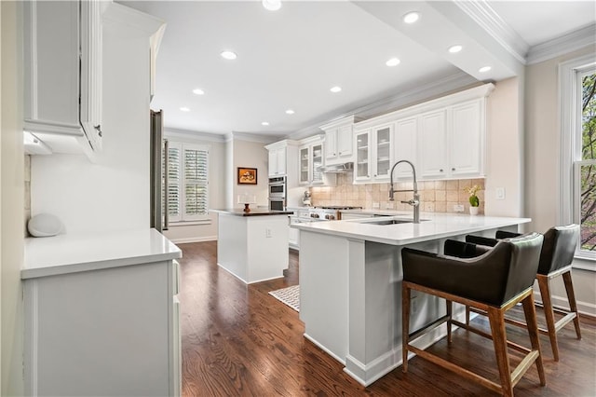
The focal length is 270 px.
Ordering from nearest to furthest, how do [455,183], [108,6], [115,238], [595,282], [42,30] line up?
[42,30], [115,238], [108,6], [595,282], [455,183]

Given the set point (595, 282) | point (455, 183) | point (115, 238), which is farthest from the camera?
point (455, 183)

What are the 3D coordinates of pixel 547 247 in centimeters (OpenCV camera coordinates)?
(172, 34, 189)

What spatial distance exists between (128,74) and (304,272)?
1.94m

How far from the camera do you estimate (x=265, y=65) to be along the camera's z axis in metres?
3.12

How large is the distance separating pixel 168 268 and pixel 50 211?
1.15 m

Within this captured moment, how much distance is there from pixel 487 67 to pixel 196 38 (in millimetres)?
2805

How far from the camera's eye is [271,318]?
2.48 m

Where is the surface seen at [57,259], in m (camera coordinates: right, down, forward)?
(-0.89, 0.23, 1.01)

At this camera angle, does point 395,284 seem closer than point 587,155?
Yes

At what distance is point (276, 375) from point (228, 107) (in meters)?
4.06

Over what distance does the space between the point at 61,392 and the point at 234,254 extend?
9.36 feet

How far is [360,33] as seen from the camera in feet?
8.14

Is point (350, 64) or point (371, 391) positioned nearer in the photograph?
point (371, 391)

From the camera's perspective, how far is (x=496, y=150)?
2.97m

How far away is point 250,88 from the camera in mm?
3822

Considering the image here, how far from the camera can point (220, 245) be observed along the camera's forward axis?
4273 mm

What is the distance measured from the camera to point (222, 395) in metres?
1.52

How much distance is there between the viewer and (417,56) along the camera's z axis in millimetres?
2908

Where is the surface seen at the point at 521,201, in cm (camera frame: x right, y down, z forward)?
(236, 3, 288)

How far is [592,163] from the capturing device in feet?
8.35

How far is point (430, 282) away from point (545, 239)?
41.0 inches
